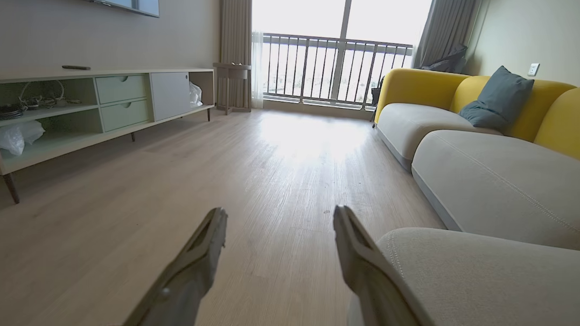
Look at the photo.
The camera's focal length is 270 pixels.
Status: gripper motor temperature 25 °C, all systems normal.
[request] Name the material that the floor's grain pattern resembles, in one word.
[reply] Wood
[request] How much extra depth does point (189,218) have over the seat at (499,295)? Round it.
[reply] Point (189,218) is 2 ft farther back.
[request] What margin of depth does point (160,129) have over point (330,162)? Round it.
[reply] Around 1 ft deeper.
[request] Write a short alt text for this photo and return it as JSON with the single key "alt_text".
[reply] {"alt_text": "A bright living room with a sofa on the right, a low cabinet on the left and a large window at the far end, seen between two gripper fingers."}
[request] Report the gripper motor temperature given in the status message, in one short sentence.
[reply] The gripper motor temperature is 25 °C.
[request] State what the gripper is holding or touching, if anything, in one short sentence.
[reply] The gripper is open and isn't holding anything.
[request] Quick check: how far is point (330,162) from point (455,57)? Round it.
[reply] They're about 7 ft apart.
